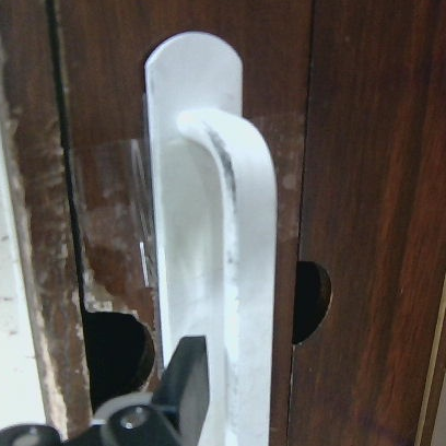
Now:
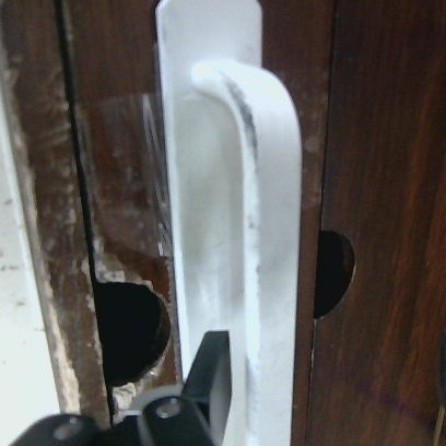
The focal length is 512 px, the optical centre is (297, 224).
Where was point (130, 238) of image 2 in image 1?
[118, 271]
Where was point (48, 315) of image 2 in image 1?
[39, 343]
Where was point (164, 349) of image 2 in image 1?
[148, 375]
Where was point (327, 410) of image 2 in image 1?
[306, 433]
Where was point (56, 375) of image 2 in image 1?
[45, 401]
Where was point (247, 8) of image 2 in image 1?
[228, 61]
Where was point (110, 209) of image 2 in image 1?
[100, 244]
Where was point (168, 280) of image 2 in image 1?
[153, 309]
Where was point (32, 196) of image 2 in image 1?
[27, 233]
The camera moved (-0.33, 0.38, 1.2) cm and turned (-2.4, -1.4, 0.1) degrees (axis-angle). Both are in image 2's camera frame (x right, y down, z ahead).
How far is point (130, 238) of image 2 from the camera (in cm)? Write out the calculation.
Match in image 1: (118, 271)
Lens distortion: small
Without the rotation = (118, 271) rotated by (2.4, 1.4, -0.1) degrees = (132, 249)
Parallax in y = 249 - 238 = 11 px
Pixels from centre = 249 - 224 = 25 px
Depth = (focal length * move down - pixels from centre * move ahead) / parallax = (512 * 0.38 - 25 * 1.2) / 11 = (194.56 - 30) / 11 = 164.56 / 11 = 15.0 cm
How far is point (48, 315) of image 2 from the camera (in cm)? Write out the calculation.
Match in image 1: (39, 343)
Lens distortion: small
Without the rotation = (39, 343) rotated by (2.4, 1.4, -0.1) degrees = (57, 320)
Parallax in x = 57 - 48 = 9 px, too small to triangulate
Depth by eye ~ 14.0 cm
